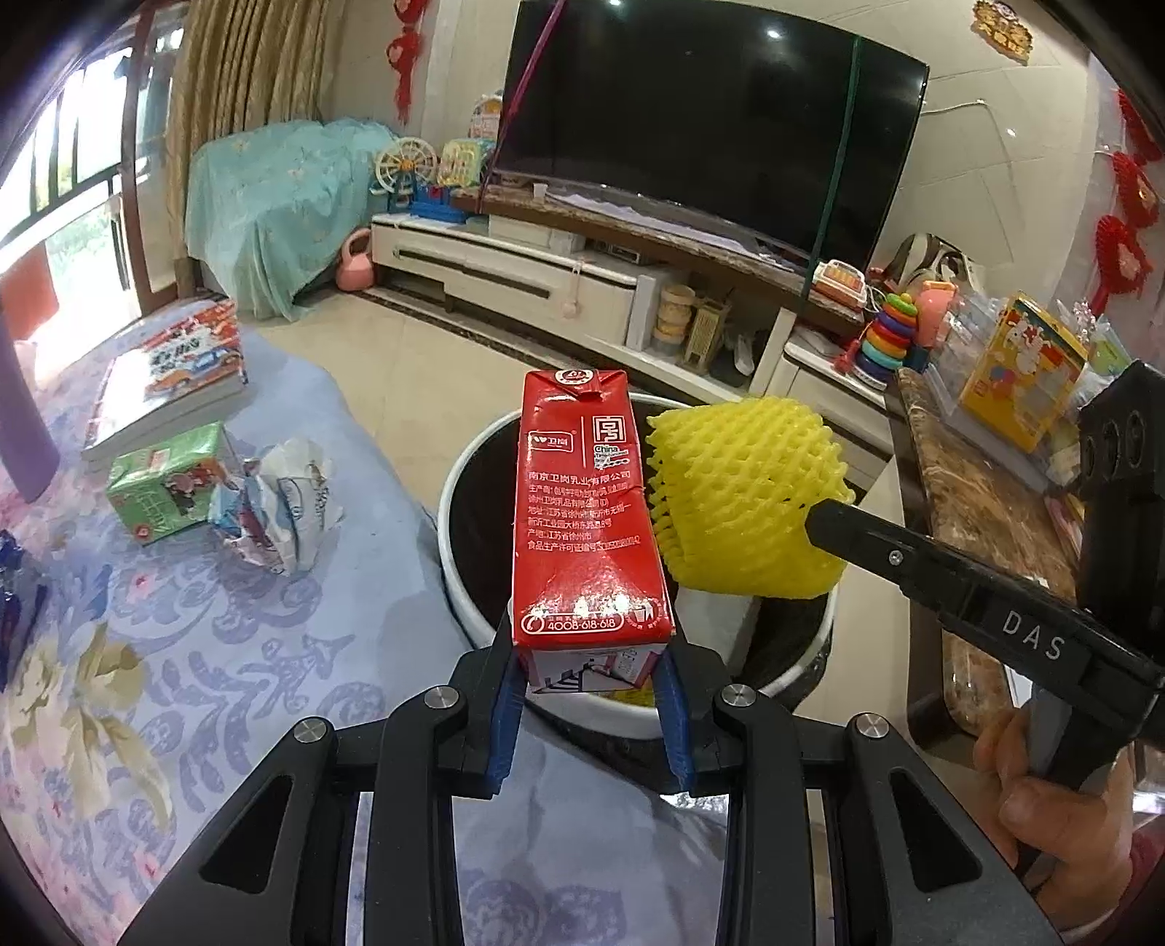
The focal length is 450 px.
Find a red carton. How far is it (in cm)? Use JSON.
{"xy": [592, 609], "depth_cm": 8.1}
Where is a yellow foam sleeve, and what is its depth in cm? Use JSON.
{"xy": [742, 471], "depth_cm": 14.4}
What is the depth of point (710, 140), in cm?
84.8
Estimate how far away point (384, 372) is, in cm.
112.0
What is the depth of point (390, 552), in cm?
18.8
